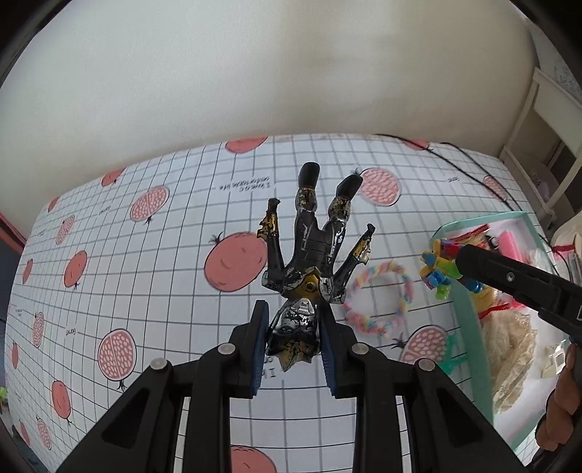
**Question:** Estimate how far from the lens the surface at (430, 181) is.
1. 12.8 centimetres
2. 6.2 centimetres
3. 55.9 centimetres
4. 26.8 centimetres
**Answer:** 4.

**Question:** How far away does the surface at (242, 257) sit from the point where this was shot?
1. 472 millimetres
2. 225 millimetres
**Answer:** 2.

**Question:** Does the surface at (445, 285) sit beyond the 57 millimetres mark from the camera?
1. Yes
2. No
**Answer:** 1.

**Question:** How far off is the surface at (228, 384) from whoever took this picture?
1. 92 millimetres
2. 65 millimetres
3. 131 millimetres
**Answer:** 2.

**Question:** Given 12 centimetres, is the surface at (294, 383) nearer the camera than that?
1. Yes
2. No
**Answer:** 2.

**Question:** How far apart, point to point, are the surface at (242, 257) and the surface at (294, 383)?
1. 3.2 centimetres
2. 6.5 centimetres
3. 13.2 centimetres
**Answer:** 3.

